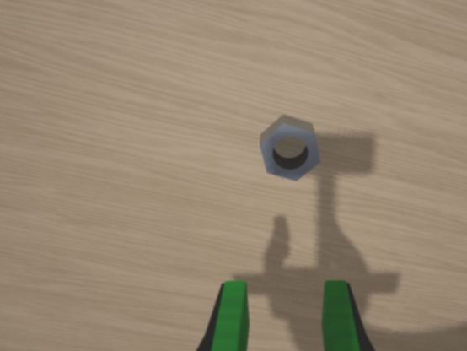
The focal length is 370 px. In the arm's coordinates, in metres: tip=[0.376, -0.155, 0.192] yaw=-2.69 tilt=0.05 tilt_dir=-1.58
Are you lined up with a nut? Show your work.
Nut: at (293, 164)
Going straight down, the gripper lands at: (281, 150)
Gap right in the picture ≈ 0.009 m
Gap up in the picture ≈ -0.006 m
Picture right, in the arm's axes = (cos(yaw), sin(yaw)) = (cos(-2.69), sin(-2.69)) = (-0.900, -0.436)
Picture up, in the arm's axes = (-sin(yaw), cos(yaw)) = (0.436, -0.900)
Move = gap right × picture right + gap up × picture up = 0.009 × (-0.900, -0.436) + (-0.006) × (0.436, -0.900) = (-0.011, 0.001) m
Target = tip + move = (0.376, -0.155) + (-0.011, 0.001) = (0.365, -0.154) m
Length of the move = √((-0.011)² + 0.001²) = 0.011 m
Lined up (within 0.02 m)? 0.011 < 0.02, so yes
